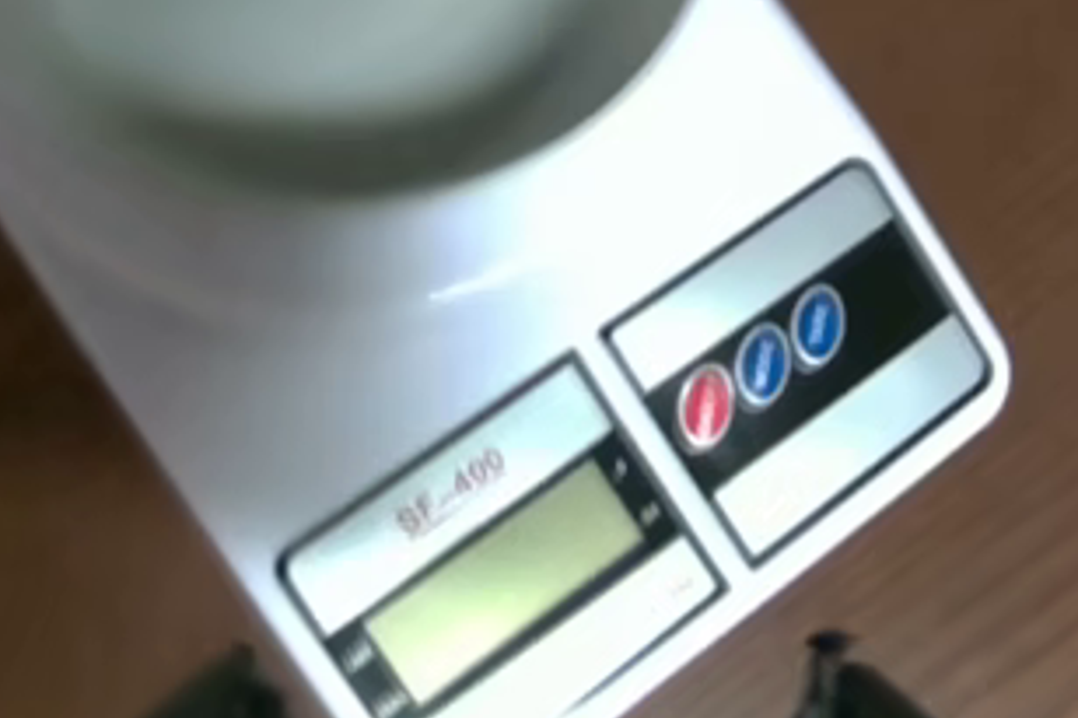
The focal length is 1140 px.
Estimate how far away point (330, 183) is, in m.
0.189
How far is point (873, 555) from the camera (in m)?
0.241
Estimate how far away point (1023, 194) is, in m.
0.263
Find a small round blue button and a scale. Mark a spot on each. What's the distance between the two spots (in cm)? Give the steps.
Small round blue button: at (813, 320), depth: about 22.9 cm
Scale: at (533, 397), depth: about 21.5 cm
Offset across the image: about 5.8 cm
Depth offset = 22.9 - 21.5 = 1.4 cm
Distance = sqrt(offset across the image^2 + depth offset^2) = sqrt(5.8^2 + 1.4^2) = 6.0 cm
